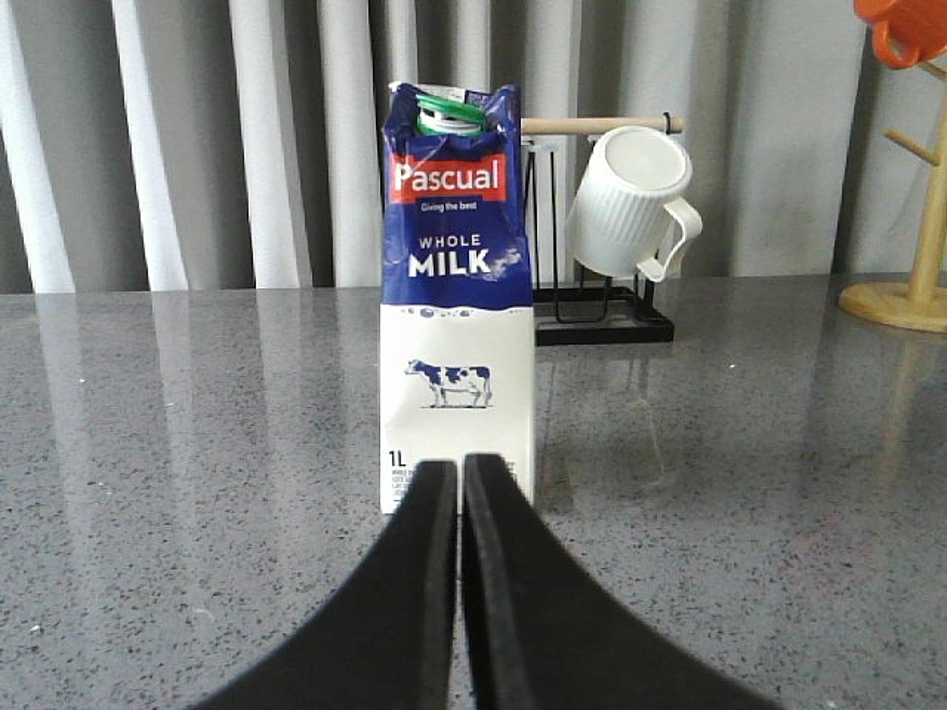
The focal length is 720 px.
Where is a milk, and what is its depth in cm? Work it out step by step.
Pixel: (456, 296)
Edges: (382, 298), (531, 298)
Apparent span = 531 − 382 = 149 px
Real span ≈ 6.5 cm
Distance from the camera = focal length × real span / apparent span = 720 × 6.5 / 149 = 31.4 cm
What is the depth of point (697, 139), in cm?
78.8
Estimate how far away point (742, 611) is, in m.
0.297
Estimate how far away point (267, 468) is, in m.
0.403
